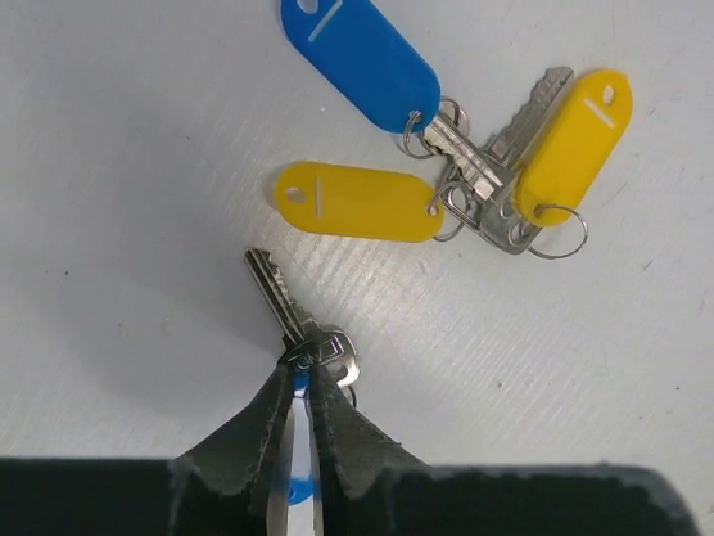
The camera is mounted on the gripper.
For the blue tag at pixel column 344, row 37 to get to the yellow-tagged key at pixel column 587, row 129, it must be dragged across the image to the right.
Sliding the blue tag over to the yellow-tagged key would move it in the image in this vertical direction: down.
